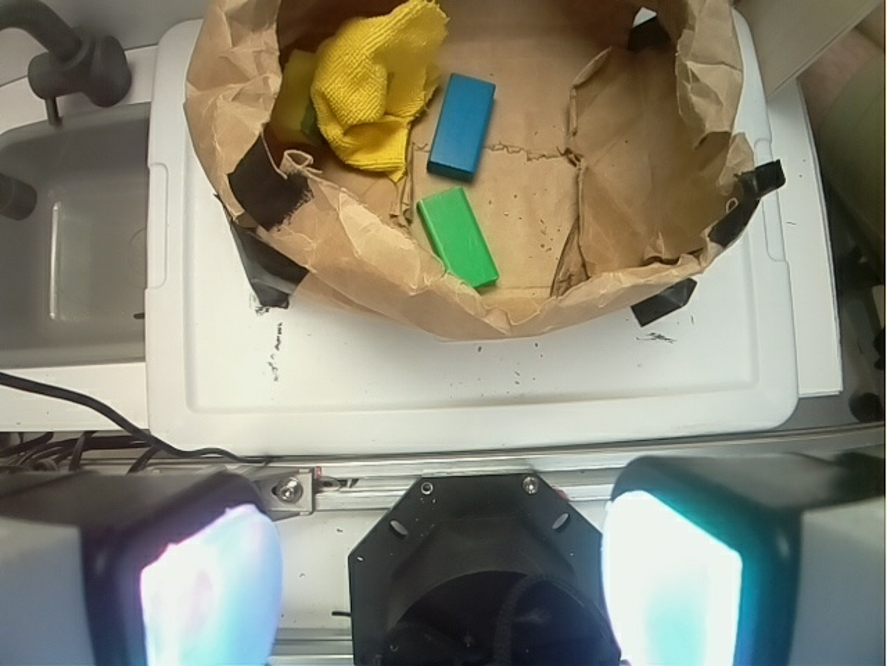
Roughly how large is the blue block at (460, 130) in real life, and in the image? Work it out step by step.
True size ≈ 6.2 cm
Edge pixels: (450, 176), (474, 77)
Size in the image = sqrt((474 - 450)^2 + (176 - 77)^2) = 102 px
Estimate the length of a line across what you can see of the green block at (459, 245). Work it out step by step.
True size ≈ 6.0 cm
Edge pixels: (438, 194), (477, 288)
Size in the image = sqrt((477 - 438)^2 + (288 - 194)^2) = 102 px
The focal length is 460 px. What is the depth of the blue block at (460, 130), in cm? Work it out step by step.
Distance = focal length * true size / size in the image = 460 * 6.2 / 102 = 28.0 cm
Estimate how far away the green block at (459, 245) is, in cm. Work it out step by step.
Distance = focal length * true size / size in the image = 460 * 6.0 / 102 = 27.1 cm
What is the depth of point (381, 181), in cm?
28.4
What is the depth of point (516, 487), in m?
0.255
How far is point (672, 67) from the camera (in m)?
0.260
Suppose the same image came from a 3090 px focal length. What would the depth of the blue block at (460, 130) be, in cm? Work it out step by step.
Distance = focal length * true size / size in the image = 3090 * 6.2 / 102 = 187.8 cm
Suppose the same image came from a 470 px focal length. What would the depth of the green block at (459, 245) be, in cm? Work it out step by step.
Distance = focal length * true size / size in the image = 470 * 6.0 / 102 = 27.6 cm
